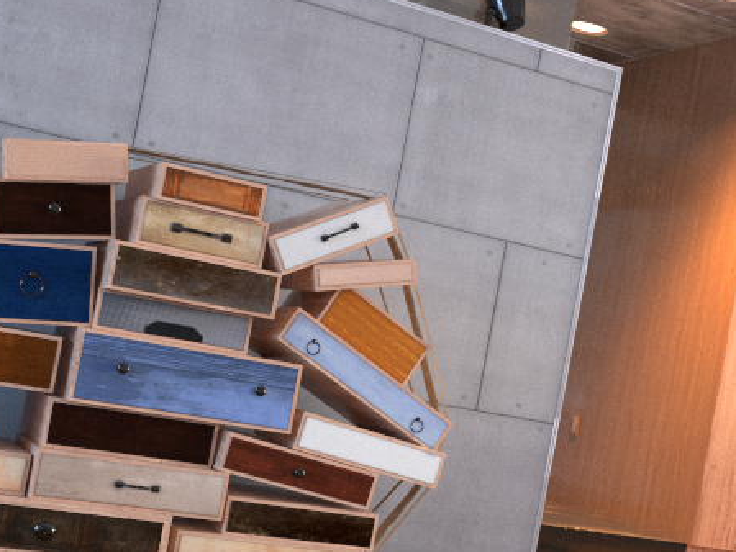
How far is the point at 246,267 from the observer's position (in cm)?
469

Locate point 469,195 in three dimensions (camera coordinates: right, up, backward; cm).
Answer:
(40, 32, -581)

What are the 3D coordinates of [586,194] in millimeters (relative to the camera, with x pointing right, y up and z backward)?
(900, 341, -5989)

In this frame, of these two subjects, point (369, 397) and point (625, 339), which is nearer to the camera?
point (369, 397)

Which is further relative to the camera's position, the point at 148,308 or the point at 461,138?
the point at 461,138

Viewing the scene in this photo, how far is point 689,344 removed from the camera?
7.12 m

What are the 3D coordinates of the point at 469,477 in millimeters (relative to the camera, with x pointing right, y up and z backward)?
(406, -811, -5813)

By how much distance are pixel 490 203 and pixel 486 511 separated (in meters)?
1.25

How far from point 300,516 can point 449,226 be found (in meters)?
1.50

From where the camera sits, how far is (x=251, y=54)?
5.50 m

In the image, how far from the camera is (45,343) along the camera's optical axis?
4.58 metres

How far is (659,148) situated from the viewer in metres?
7.77

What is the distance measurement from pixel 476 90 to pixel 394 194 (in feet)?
1.78

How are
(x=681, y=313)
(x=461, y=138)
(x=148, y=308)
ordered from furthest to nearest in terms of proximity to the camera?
(x=681, y=313), (x=461, y=138), (x=148, y=308)

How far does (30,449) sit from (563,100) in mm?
2587

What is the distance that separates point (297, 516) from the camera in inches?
188

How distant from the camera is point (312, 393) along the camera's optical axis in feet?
17.3

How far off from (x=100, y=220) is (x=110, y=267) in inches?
7.0

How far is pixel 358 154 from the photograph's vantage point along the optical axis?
18.5ft

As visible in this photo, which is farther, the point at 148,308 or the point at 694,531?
the point at 694,531

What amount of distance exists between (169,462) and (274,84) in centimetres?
157

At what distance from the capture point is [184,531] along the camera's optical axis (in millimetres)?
4638

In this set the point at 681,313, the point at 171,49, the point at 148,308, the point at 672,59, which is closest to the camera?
the point at 148,308
